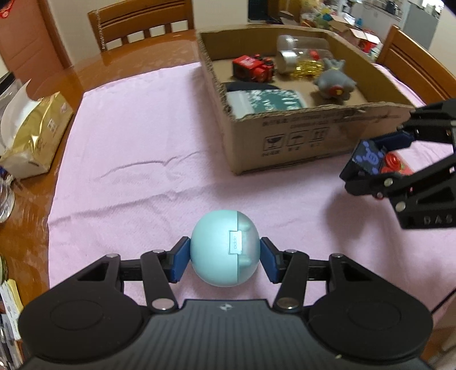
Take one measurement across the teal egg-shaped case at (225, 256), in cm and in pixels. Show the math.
Real size ≈ 5.5 cm
Edge pixels: (225, 209), (225, 287)
Size in pixels = 287 - 209 = 78 px
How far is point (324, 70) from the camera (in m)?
0.250
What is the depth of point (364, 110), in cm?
16.4
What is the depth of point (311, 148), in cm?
20.2
